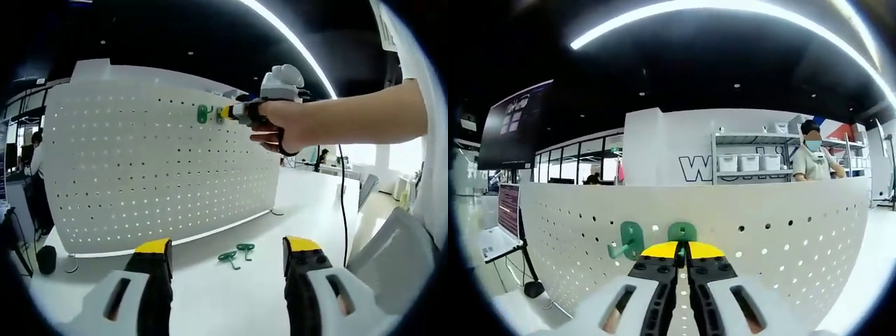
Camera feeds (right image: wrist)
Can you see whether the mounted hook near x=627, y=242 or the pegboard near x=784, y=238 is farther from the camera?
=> mounted hook
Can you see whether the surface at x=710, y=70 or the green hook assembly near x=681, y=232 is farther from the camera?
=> surface at x=710, y=70
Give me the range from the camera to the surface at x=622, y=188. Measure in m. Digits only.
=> 0.136
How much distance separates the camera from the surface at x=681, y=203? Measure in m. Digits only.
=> 0.125
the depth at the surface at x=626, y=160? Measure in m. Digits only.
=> 2.672
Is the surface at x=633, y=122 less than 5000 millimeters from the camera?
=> Yes
